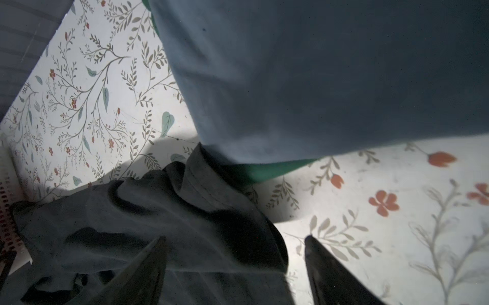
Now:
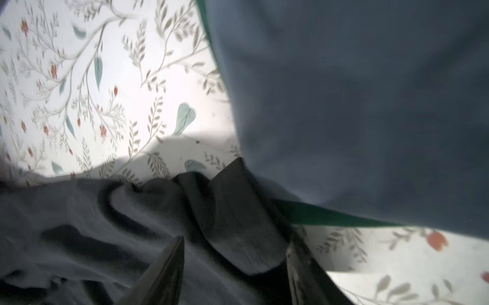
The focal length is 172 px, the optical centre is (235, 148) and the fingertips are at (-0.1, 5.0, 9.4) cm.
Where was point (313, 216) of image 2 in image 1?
[252, 175]
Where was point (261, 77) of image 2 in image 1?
[199, 84]
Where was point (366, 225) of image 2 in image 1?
[289, 170]
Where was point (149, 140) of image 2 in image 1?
[144, 144]
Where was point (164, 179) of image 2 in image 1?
[155, 170]
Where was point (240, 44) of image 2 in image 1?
[184, 66]
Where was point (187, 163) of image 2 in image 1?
[172, 157]
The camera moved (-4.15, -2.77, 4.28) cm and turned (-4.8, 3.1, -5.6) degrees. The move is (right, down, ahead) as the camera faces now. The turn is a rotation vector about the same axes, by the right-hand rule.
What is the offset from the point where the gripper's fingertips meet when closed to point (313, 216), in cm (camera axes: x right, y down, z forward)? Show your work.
In image 1: (252, 175)
Lens distortion: small
Corrected for the turn = (252, 175) rotated by (4.8, -3.1, 5.6) degrees = (241, 161)
Disparity in x = 241 − 313 = -72 px
Pixels from centre = 241 − 235 = 6 px
Depth = (focal length × move right − pixels from centre × move ahead) ÷ disparity = (172 × (-4.15) − 6 × 4.28) ÷ (-72) = (-713.8 − 25.68) ÷ (-72) = -739.48 ÷ (-72) = 10.3 cm
Right of the camera ≈ 4.7 cm
Down from the camera ≈ 3.8 cm
From the fingertips = (right, down, depth) − fingertips = (4.7, 3.8, 10.3) − (-0.1, 5.0, 9.4) = (4.8, -1.2, 0.9) cm
Between the fingers? maybe
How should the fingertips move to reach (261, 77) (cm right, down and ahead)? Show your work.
In image 1: (199, 84)
Lens distortion: small
Corrected for the turn = (199, 84) rotated by (4.8, -3.1, 5.6) degrees = (195, 62)
Disparity in x = 195 − 261 = -66 px
Pixels from centre = 195 − 235 = -40 px
Depth = (focal length × move right − pixels from centre × move ahead) ÷ disparity = (172 × (-4.15) − (-40) × 4.28) ÷ (-66) = (-713.8 − (-171.2)) ÷ (-66) = -542.6 ÷ (-66) = 8.2 cm
Right of the camera ≈ 1.2 cm
Down from the camera ≈ -3.2 cm
From the fingertips = (right, down, depth) − fingertips = (1.2, -3.2, 8.2) − (-0.1, 5.0, 9.4) = (1.3, -8.2, -1.2) cm
Between the fingers? no
